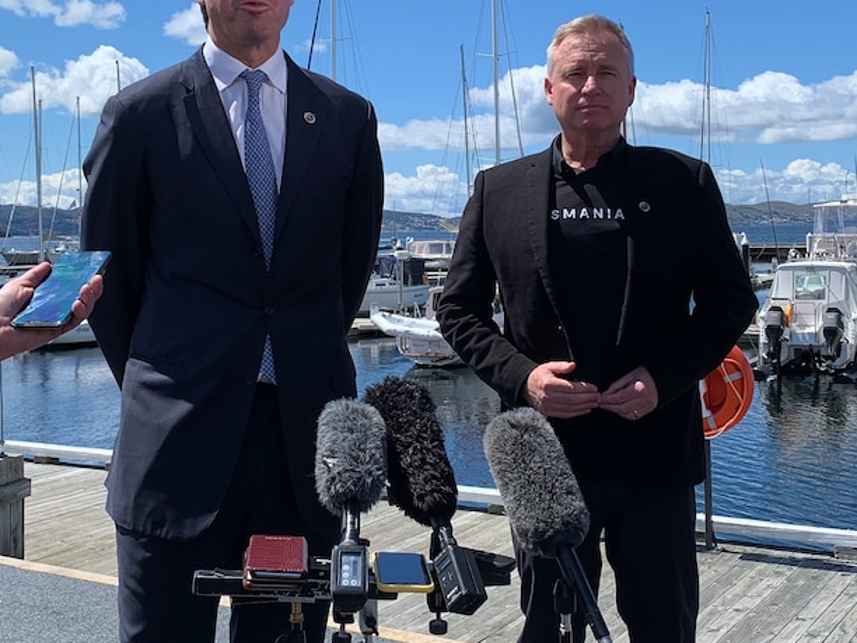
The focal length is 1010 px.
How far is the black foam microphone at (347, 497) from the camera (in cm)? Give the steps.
Opposite edges: (351, 398), (351, 613)
Physical span across the line of sight ≈ 37.5 cm
Span in pixels = 613 - 398 = 215 px
Distance = focal length × physical span / span in pixels = 1010 × 37.5 / 215 = 176.2 cm
